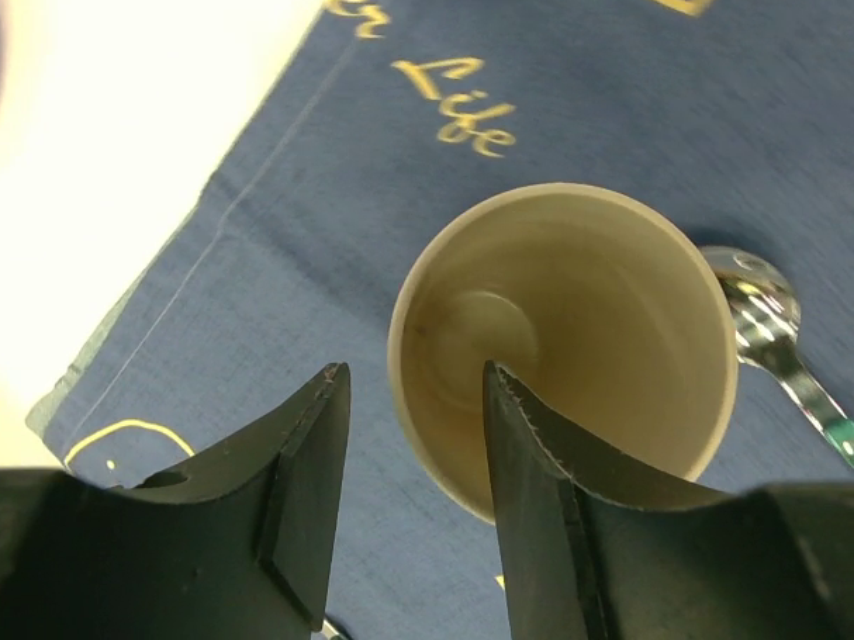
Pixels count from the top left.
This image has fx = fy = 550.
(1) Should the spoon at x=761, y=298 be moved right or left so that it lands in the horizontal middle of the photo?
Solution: left
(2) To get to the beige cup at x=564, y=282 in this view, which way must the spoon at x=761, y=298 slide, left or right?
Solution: left
